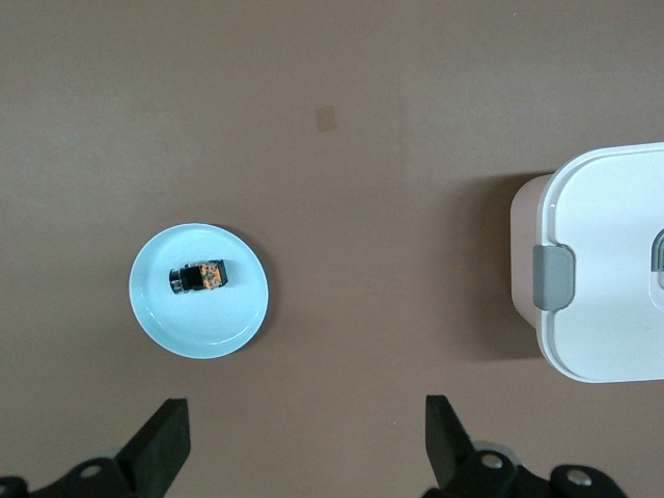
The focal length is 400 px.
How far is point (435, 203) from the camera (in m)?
0.531
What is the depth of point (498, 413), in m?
0.578
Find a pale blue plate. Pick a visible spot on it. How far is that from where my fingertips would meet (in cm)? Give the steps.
Where the fingertips would meet: at (310, 405), depth ≈ 16.4 cm
Pale blue plate: at (203, 324), depth ≈ 55.5 cm
Forward = object depth - fingertip depth = 55.5 - 16.4 = 39.1 cm
Right of the fingertips ≈ -17.1 cm
Down from the fingertips ≈ 3.5 cm
Distance = √(forward² + right² + down²) = √(39.1² + (-17.1)² + 3.5²) = 42.8 cm
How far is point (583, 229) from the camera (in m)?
0.382
